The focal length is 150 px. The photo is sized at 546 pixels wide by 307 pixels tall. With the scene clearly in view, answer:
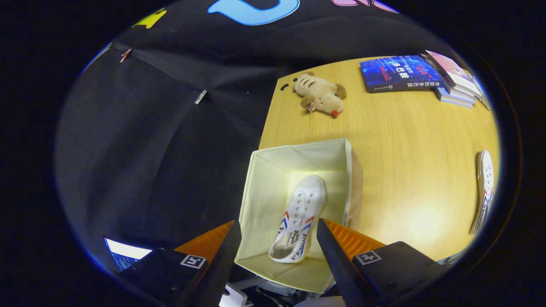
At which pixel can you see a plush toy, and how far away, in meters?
(319, 96), 0.424 meters

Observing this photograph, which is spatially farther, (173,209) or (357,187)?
(173,209)

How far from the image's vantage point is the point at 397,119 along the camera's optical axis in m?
0.29

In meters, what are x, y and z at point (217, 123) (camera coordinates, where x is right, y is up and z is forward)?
(-0.341, 0.216, 0.888)

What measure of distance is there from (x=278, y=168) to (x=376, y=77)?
0.43 meters

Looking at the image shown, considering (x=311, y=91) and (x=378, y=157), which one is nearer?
(x=378, y=157)

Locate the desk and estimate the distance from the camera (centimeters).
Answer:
(406, 152), 25.6 centimeters

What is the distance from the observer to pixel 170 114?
0.68 meters

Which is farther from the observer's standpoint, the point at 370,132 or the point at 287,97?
the point at 287,97

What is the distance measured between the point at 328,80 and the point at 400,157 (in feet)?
1.44

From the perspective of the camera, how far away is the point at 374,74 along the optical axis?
34.0 centimetres

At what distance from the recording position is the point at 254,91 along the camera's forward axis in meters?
0.93

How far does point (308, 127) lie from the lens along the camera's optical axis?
0.48 metres

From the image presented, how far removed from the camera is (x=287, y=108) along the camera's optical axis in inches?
23.64

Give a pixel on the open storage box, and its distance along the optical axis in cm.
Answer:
(261, 175), 33.7 cm

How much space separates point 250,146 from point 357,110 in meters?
0.77

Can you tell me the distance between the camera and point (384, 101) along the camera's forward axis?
33.3 centimetres

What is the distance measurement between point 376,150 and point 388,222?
0.652 feet

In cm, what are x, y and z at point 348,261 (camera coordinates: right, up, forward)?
(4.5, -7.5, 6.2)

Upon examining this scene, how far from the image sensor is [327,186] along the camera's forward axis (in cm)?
35.0
